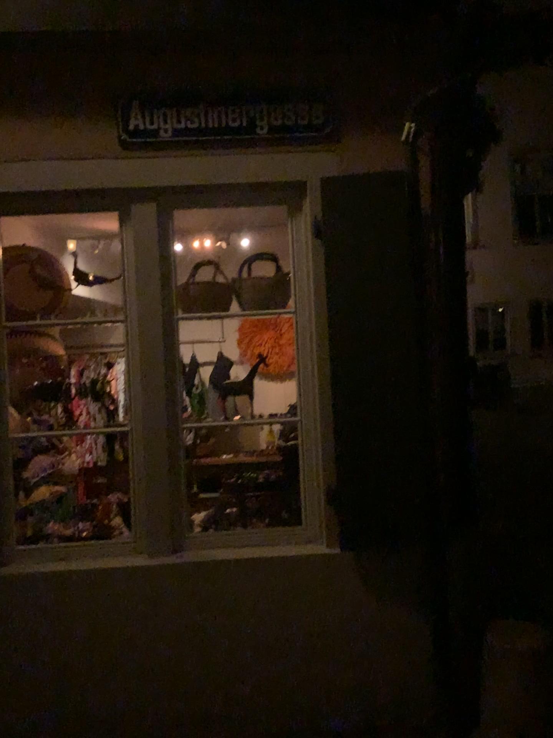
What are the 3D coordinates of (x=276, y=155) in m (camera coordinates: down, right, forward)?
(-0.86, 0.01, 2.58)

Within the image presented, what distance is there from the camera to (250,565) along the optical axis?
8.40 feet

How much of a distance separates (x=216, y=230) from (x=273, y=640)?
266 cm

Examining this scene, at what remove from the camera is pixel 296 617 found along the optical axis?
2527 millimetres

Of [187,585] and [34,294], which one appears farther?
[34,294]

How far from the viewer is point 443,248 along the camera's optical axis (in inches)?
103

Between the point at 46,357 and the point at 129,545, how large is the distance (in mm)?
1006

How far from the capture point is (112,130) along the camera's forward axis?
2549 millimetres

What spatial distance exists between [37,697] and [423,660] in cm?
157

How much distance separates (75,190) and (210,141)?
0.60 meters

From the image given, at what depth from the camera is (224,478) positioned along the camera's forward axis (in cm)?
271

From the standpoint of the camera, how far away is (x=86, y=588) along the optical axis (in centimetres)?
250

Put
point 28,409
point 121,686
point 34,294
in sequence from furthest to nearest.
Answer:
point 34,294 → point 28,409 → point 121,686

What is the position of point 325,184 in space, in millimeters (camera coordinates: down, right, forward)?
(-737, 210, 2572)

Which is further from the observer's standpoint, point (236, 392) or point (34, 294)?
point (34, 294)

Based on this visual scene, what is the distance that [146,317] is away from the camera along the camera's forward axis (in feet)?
8.44

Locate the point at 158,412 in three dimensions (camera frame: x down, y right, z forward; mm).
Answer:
(216, -492, 2588)

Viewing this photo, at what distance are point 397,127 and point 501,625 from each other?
81.4 inches

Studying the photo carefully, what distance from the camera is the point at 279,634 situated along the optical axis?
8.27ft

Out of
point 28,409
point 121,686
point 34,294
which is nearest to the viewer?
point 121,686

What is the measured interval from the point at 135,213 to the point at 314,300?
828mm

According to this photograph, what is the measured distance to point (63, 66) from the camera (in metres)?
2.50
